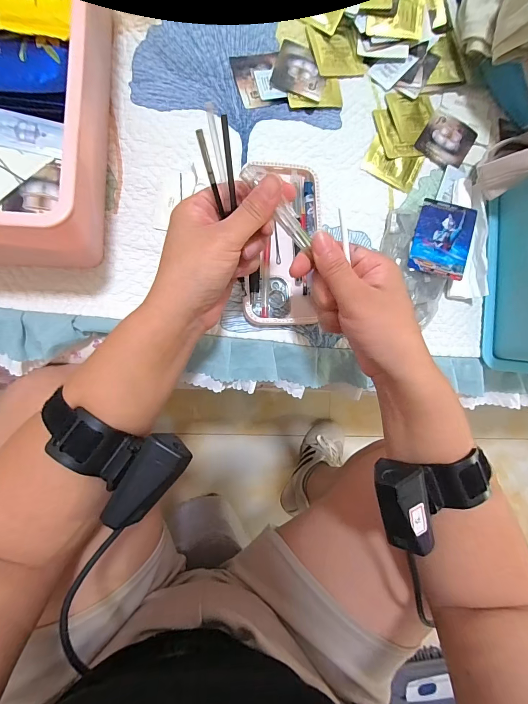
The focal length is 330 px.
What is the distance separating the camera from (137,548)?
1.164 ft

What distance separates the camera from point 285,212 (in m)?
0.25

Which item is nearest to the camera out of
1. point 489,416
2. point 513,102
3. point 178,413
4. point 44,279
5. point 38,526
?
point 38,526

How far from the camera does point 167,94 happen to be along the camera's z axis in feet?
1.17

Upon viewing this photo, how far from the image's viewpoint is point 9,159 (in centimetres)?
27.3

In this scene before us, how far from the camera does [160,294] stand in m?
0.23

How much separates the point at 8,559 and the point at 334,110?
1.680ft

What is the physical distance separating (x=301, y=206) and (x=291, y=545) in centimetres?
40.8

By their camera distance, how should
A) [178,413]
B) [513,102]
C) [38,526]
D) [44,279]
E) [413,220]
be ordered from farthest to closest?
[178,413] → [513,102] → [413,220] → [44,279] → [38,526]

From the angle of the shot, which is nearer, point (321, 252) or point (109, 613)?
point (321, 252)

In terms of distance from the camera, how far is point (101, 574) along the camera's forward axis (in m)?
0.32

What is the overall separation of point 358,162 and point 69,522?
1.456 feet

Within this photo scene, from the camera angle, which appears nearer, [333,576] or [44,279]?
[44,279]

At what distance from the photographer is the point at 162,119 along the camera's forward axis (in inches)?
13.78

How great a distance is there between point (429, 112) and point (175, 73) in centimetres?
29.8

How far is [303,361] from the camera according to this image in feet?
1.16

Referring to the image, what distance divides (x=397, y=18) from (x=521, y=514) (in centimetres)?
112.4

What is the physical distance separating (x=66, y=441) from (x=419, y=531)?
0.26 meters

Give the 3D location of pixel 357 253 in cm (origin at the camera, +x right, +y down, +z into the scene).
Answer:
(7.1, -7.5, 25.3)

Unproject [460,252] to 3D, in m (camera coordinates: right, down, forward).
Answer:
(0.212, -0.107, 0.360)

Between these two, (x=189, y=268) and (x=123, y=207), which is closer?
(x=189, y=268)

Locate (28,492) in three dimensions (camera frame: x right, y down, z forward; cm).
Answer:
(-15.8, 9.4, 22.4)

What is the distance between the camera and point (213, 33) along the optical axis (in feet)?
1.21
